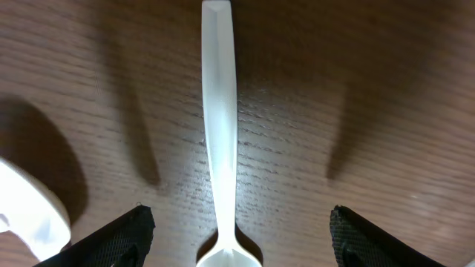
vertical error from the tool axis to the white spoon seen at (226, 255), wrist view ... Down by 4.1 centimeters.
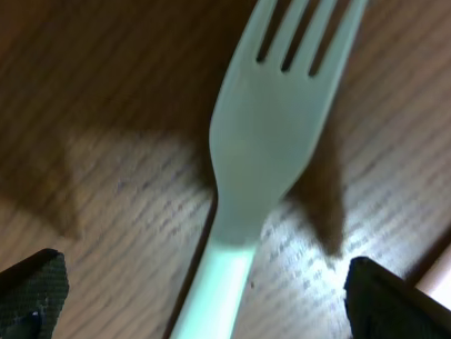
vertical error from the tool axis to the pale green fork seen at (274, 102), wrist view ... Up by 4.5 centimeters.
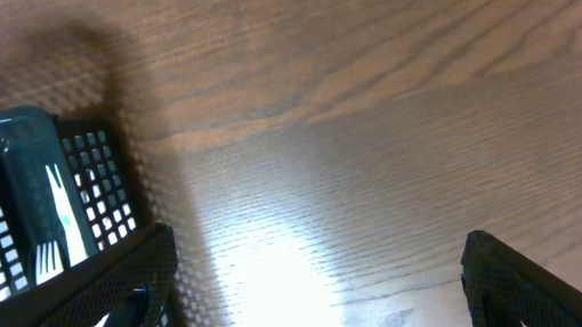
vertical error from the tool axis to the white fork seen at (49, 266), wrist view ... Down by 17.3 centimeters.
